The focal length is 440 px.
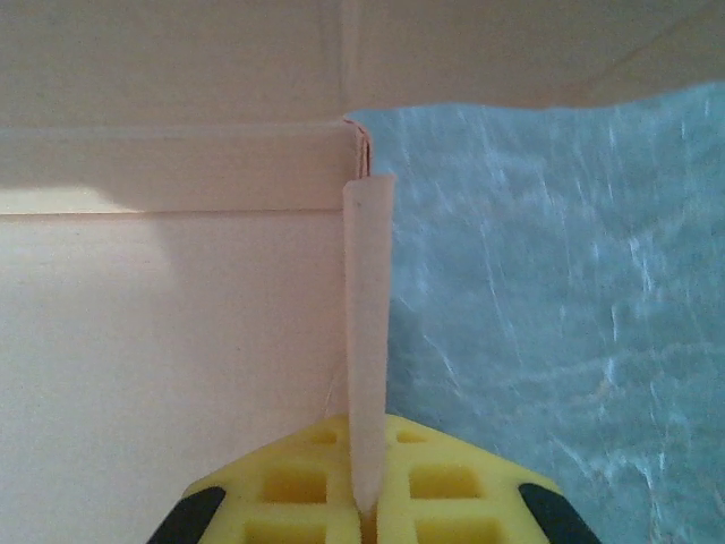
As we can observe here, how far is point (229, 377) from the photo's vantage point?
0.15 metres

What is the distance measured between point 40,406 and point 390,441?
0.13m

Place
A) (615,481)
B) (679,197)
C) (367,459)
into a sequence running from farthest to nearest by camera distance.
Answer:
1. (679,197)
2. (615,481)
3. (367,459)

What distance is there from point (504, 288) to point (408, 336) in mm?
37

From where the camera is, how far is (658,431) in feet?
0.47

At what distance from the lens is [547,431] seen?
14.3cm

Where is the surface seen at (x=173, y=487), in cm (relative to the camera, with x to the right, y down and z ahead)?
(-6.2, 7.0, 14.0)

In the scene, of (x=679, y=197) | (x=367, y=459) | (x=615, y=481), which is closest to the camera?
(x=367, y=459)

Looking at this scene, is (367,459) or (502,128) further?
(502,128)

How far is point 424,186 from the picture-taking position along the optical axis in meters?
0.16

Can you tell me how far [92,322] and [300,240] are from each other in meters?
0.08

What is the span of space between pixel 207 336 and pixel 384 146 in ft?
0.30

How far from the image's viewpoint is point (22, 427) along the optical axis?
144mm

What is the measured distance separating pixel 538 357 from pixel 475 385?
0.02 metres

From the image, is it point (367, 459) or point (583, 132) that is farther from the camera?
point (583, 132)

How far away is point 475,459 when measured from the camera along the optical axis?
71 mm

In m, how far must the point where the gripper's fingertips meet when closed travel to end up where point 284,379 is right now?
0.06

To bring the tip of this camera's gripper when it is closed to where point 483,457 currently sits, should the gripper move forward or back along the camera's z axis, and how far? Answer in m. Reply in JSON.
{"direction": "back", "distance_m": 0.022}

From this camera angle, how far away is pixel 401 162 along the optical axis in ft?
0.54

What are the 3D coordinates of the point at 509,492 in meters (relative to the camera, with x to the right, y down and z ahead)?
(0.020, 0.031, 0.061)

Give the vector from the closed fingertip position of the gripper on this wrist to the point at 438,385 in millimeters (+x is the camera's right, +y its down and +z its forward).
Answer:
(23, 4, 53)

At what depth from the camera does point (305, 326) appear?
0.15m

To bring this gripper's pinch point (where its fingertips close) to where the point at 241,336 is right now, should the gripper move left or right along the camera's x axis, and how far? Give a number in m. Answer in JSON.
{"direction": "left", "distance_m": 0.042}

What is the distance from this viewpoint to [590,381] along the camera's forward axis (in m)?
0.15

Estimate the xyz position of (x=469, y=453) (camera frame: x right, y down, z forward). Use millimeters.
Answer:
(17, 31, 73)

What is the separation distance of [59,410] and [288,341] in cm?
7.9
